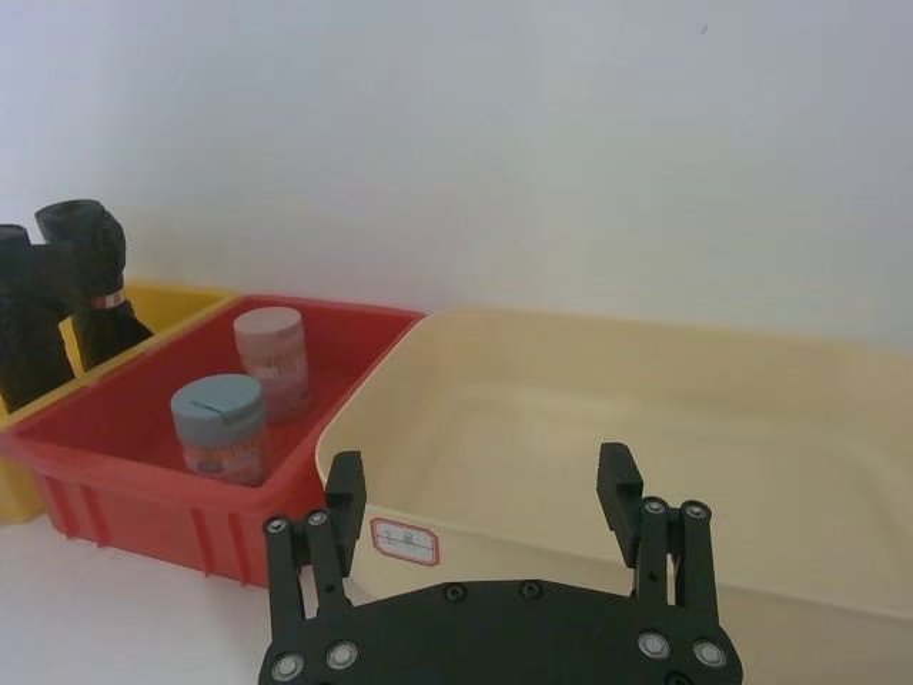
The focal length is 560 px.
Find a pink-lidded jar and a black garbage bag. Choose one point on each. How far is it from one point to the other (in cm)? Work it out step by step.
Pink-lidded jar: pixel (267, 331), depth ≈ 40.2 cm
Black garbage bag: pixel (106, 324), depth ≈ 43.8 cm
Gap in the image plane ≈ 14.0 cm
Depth gap = 43.8 - 40.2 = 3.6 cm
Straight-line distance = √(gap in the image plane² + depth gap²) = √(14.0² + 3.6²) = 14.5 cm
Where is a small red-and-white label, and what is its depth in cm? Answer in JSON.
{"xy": [401, 541], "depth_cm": 22.6}
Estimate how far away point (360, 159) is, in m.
0.443
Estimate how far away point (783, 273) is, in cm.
39.6
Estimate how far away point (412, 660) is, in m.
0.101
